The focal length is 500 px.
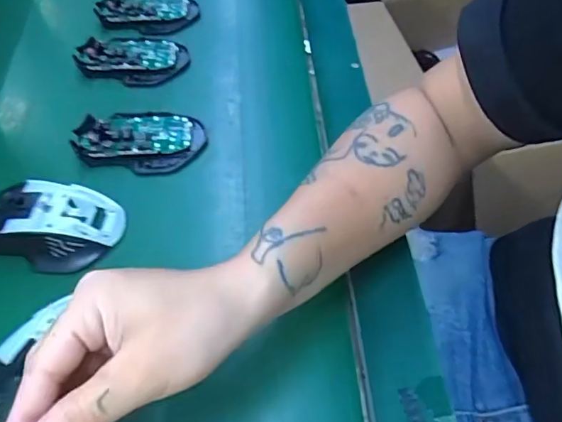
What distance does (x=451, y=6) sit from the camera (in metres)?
0.868

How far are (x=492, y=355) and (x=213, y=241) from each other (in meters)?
0.268

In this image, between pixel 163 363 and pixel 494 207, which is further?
pixel 494 207

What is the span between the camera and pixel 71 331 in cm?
22.7

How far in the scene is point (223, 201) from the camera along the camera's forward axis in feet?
1.356

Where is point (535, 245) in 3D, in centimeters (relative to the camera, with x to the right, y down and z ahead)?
(25.6, 3.5, 50.1)

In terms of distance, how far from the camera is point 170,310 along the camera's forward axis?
0.766 ft

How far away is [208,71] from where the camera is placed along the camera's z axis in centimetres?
51.6

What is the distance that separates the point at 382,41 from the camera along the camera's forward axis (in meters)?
0.881

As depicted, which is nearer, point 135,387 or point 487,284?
point 135,387

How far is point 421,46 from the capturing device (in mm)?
907

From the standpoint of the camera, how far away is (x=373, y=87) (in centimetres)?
93.1

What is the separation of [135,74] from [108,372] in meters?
0.363

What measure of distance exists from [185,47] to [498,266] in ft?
1.309

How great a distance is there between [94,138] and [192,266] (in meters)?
0.150

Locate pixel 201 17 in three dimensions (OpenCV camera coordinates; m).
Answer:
(-0.093, -0.227, 0.579)

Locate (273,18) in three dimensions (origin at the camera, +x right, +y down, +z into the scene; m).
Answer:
(-0.010, -0.255, 0.658)

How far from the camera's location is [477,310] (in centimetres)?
46.8

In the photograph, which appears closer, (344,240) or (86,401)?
(86,401)

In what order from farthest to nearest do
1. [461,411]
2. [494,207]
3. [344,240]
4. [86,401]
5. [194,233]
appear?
[494,207] > [461,411] > [194,233] > [344,240] > [86,401]

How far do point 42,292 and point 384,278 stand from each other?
283 mm

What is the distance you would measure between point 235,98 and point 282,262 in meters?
0.265

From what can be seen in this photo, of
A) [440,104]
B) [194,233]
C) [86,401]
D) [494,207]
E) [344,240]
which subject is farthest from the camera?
[494,207]
